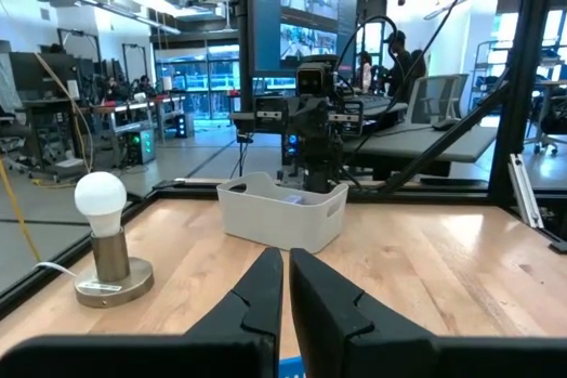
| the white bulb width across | 53 millimeters. |
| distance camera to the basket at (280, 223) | 533 millimeters. |
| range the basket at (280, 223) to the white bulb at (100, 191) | 259 millimeters. |
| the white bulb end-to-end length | 79 millimeters. |
